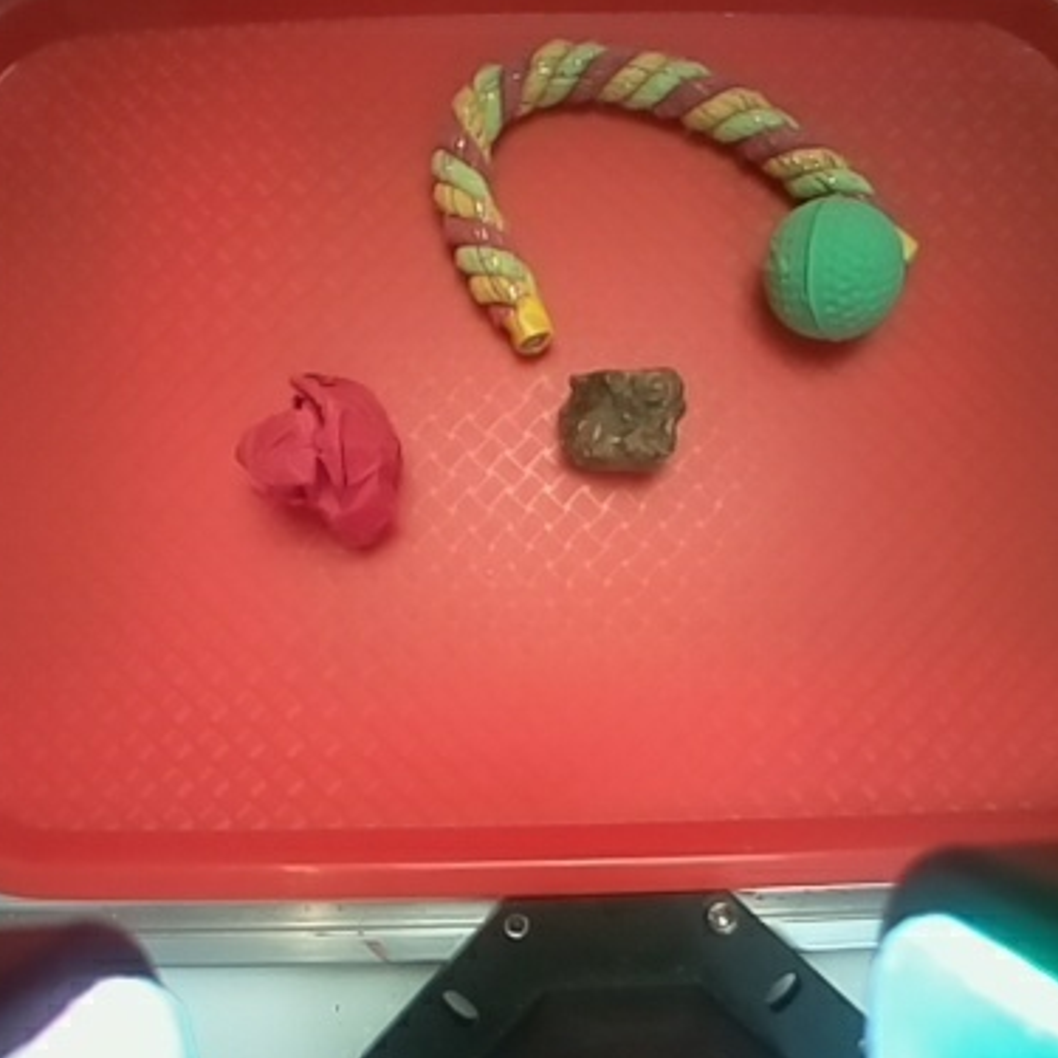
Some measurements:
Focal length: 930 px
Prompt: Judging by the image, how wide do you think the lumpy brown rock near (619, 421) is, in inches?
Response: 1.4in, roughly.

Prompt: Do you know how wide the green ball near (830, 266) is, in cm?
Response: roughly 4.0cm

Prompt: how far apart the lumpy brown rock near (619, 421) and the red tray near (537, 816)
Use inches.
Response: Estimated: 4.7in.

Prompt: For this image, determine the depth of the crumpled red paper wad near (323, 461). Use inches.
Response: Estimated at 10.1in.

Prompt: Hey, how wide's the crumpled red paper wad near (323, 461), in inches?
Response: Roughly 1.6in.

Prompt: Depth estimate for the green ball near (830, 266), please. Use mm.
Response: The depth is 263mm.

